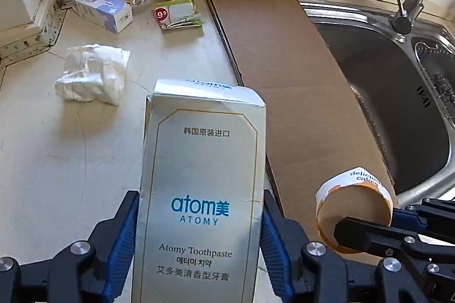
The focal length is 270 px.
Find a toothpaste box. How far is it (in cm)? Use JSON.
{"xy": [200, 218], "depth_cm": 10.3}
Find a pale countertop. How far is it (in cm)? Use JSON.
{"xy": [30, 149], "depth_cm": 27.0}
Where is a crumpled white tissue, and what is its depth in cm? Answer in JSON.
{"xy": [93, 72], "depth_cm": 27.0}
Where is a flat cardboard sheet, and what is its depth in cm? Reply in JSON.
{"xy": [287, 79], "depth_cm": 32.8}
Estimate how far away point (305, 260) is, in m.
0.073
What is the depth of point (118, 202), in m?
0.252
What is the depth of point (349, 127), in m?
0.303
